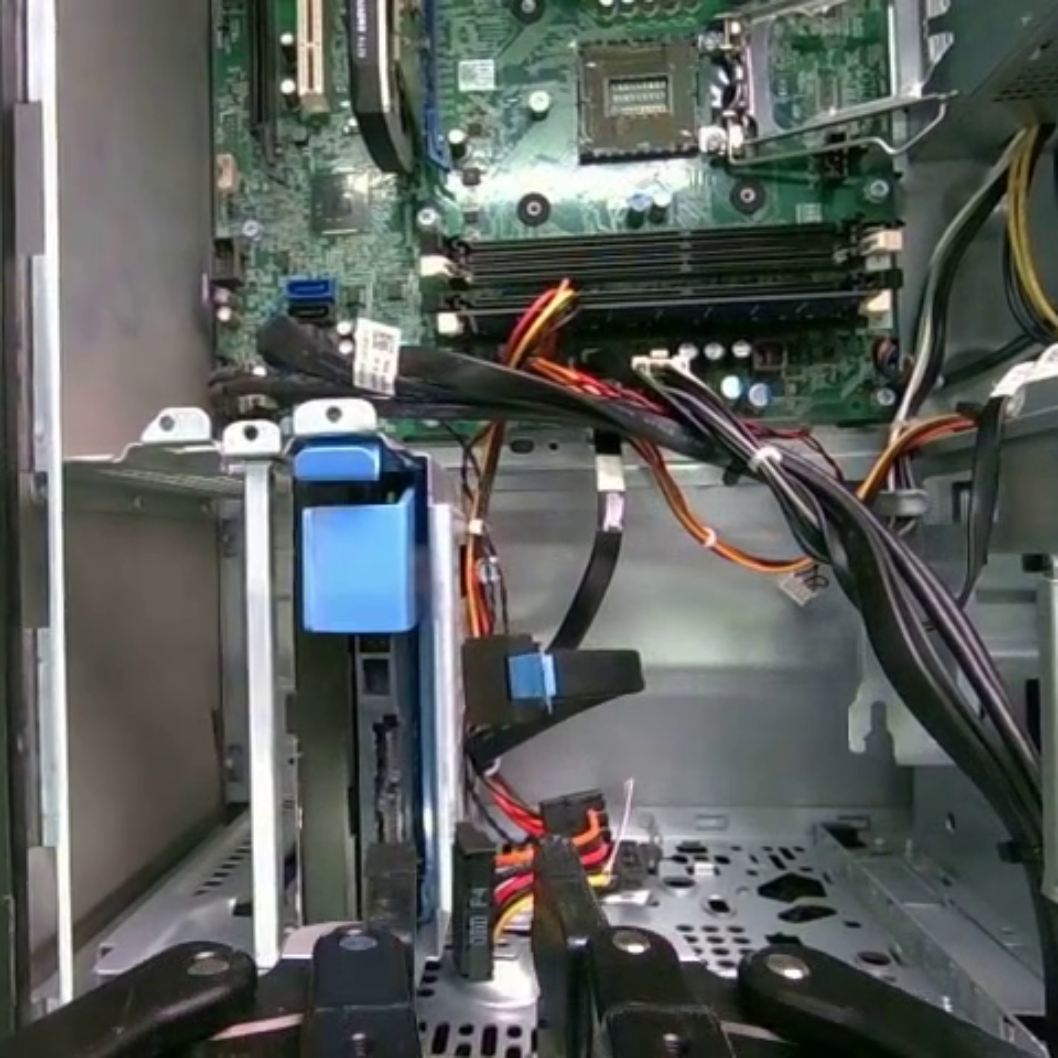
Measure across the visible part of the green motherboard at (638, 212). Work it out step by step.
Real span ≈ 24.3 cm
Edge pixels: (217, 212), (898, 212)
Apparent span = 898 − 217 = 681 px
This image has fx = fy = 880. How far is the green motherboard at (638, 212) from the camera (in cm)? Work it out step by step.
Distance from the camera = focal length × real span / apparent span = 880 × 24.3 / 681 = 31.4 cm
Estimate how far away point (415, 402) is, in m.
0.254
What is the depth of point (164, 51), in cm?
29.1
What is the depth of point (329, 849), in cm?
18.4
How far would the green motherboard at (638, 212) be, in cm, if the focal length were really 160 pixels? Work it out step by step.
Distance from the camera = focal length × real span / apparent span = 160 × 24.3 / 681 = 5.7 cm
